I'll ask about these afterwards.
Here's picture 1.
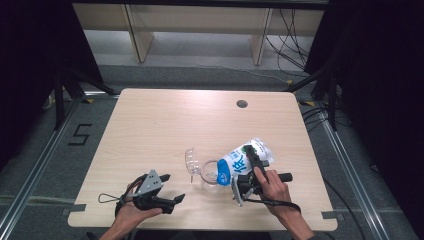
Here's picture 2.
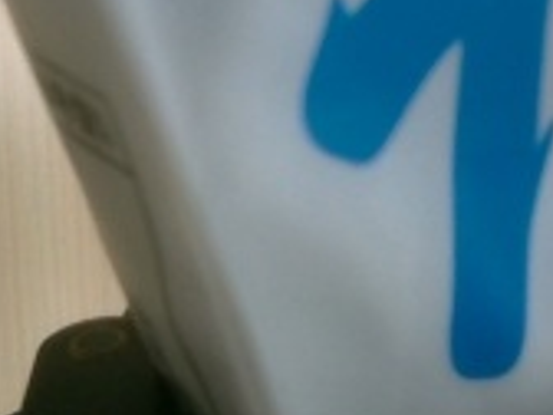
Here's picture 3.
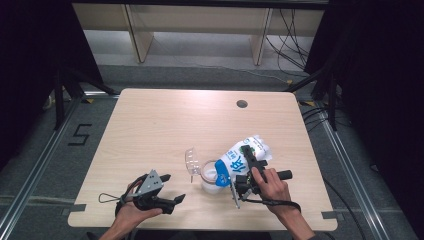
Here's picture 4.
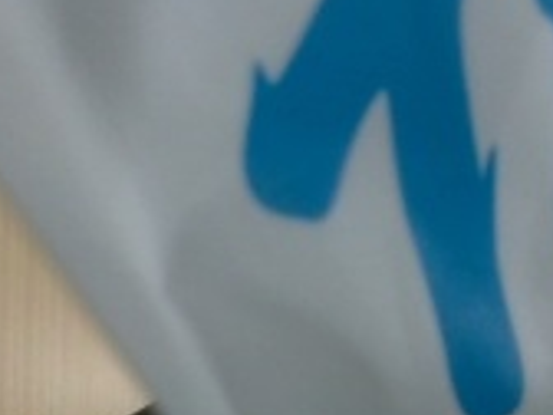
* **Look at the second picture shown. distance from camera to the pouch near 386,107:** 5 cm
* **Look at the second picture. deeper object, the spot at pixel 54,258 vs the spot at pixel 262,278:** the spot at pixel 54,258
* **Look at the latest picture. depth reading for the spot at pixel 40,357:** 31 cm
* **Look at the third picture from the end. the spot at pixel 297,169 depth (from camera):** 5 cm
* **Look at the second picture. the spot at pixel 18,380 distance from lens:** 24 cm
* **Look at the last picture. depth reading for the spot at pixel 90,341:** 36 cm
